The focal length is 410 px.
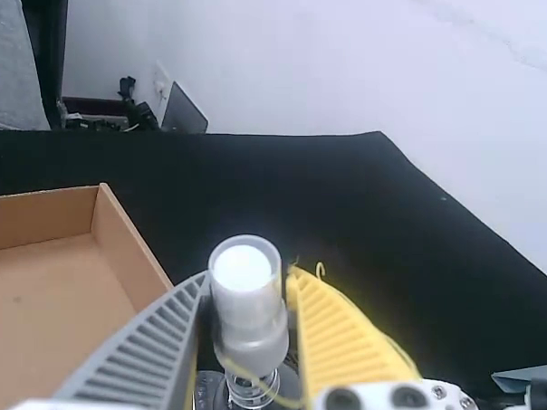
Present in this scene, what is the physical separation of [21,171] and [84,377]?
1.325ft

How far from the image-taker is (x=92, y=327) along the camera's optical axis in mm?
293

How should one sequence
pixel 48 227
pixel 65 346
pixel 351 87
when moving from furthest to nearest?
pixel 351 87
pixel 48 227
pixel 65 346

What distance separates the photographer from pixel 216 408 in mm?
248

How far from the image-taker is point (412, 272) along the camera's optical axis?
54.5cm

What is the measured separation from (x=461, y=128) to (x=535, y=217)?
0.217 m

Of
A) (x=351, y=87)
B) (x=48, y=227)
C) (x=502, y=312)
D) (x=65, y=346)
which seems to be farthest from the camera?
(x=351, y=87)

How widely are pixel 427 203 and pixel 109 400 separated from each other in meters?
0.717

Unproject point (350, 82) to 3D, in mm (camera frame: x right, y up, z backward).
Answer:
(189, 298, -1008)

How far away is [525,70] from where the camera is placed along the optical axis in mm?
740

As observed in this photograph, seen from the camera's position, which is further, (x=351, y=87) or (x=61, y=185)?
(x=351, y=87)

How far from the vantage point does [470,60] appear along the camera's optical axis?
2.628 feet

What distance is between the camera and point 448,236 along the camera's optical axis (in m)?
0.662

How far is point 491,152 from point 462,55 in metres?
0.197

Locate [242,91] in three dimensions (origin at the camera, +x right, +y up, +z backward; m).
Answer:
(-0.101, 0.365, -1.327)

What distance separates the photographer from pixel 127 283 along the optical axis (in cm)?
33.2

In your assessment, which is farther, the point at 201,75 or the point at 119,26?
the point at 119,26

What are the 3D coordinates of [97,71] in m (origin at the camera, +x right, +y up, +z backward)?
(-0.875, 0.662, -2.045)

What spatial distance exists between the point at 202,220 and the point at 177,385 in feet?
1.193

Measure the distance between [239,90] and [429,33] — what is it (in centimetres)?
65.0

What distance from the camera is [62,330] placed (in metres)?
0.282

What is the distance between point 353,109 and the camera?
1018 millimetres
